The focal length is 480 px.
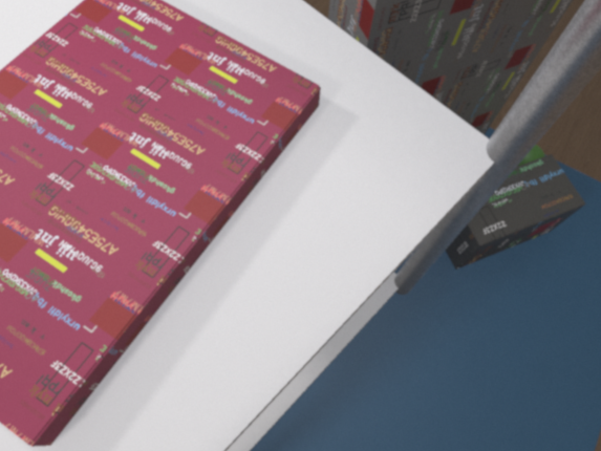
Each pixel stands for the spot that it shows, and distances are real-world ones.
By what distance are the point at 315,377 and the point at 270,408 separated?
0.052m

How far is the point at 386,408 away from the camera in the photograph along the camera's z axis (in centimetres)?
46.4

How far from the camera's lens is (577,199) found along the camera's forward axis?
48.1 cm

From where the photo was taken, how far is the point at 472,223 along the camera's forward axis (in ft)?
1.530

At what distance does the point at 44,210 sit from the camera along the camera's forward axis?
0.756 ft

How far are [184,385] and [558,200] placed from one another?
1.386ft

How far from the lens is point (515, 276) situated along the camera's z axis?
523mm

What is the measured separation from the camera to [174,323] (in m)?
0.227

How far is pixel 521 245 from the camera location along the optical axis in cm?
53.8

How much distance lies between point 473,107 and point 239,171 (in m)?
0.326

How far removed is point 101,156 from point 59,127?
2.9cm

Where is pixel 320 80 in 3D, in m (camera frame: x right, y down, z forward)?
(0.012, -0.087, 0.289)

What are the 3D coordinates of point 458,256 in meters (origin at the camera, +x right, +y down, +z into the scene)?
(0.170, 0.033, 0.506)

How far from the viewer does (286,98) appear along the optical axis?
10.29 inches

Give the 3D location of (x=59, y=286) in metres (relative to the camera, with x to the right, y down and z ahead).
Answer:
(-0.107, 0.027, 0.215)

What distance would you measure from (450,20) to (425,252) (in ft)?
0.589

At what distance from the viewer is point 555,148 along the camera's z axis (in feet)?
4.584
